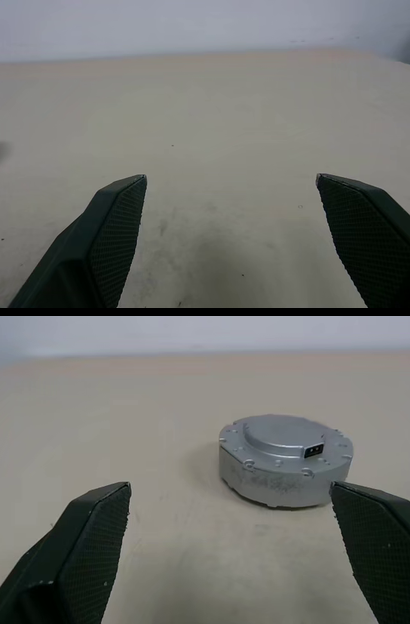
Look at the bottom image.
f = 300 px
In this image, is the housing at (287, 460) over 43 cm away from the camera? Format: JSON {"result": false}
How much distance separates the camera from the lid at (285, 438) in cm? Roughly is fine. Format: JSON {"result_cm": 19}
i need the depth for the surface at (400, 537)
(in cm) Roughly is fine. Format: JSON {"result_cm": 7}
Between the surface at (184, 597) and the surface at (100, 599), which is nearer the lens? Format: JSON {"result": "surface at (100, 599)"}
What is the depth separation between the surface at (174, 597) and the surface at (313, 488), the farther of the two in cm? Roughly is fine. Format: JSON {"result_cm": 4}
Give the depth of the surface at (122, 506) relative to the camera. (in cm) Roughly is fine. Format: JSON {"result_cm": 9}
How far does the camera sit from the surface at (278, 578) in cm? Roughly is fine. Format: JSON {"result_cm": 15}
